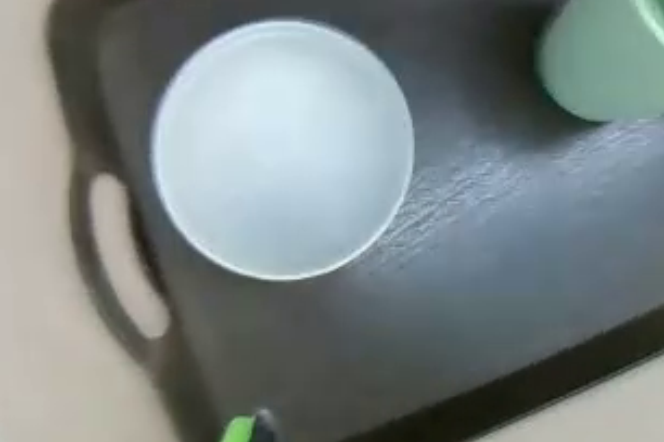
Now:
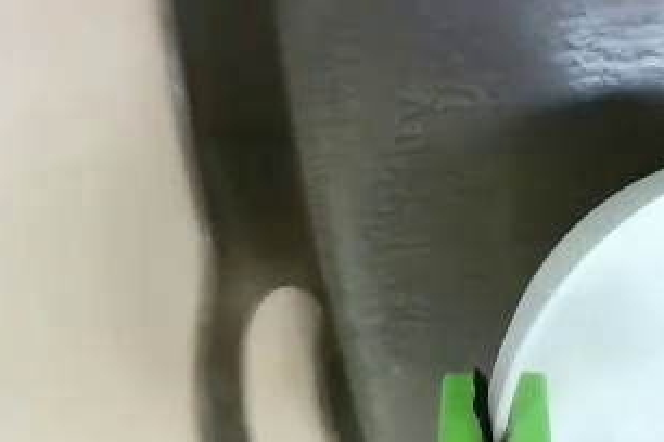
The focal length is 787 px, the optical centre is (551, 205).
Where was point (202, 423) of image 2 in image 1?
[76, 262]
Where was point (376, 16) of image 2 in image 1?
[137, 48]
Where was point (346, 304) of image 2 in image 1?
[140, 184]
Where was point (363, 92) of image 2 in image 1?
[135, 82]
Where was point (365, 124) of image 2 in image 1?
[138, 96]
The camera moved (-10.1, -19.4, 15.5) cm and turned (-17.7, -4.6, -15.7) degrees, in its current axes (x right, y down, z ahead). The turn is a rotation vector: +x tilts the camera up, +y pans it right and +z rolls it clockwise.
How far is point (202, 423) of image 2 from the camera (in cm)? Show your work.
Same point in image 1: (76, 262)
Lens distortion: too large to triangulate
Depth ≈ 18.6 cm
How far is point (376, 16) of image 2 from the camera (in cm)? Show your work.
Same point in image 1: (137, 48)
Lens distortion: too large to triangulate
Depth ≈ 17.1 cm
